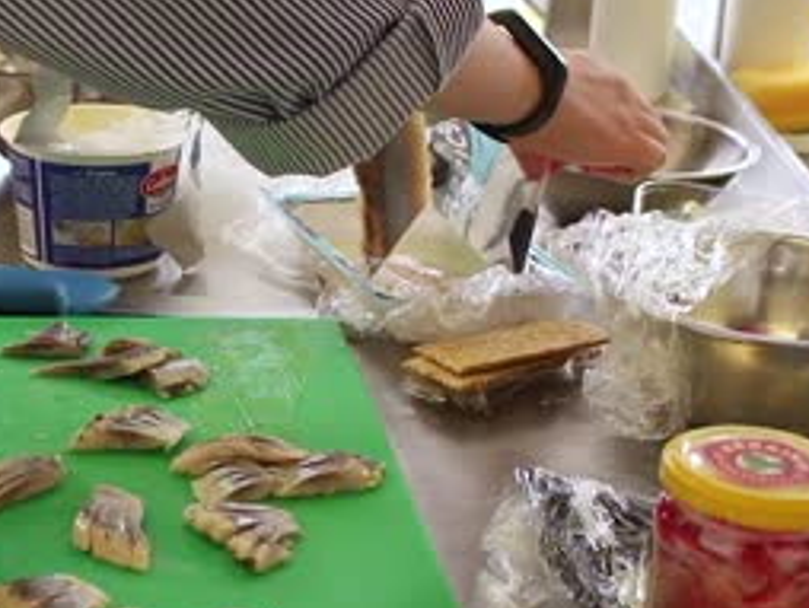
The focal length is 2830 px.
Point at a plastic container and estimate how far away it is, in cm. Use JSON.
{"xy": [97, 189], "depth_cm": 155.8}
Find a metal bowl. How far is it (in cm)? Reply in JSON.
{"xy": [683, 163], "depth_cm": 168.5}
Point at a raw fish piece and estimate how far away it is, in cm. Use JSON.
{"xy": [237, 453], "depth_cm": 134.7}
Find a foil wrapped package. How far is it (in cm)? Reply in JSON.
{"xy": [568, 568], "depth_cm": 120.4}
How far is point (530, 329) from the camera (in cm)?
143.8
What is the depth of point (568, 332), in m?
1.43
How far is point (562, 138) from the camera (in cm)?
142.8
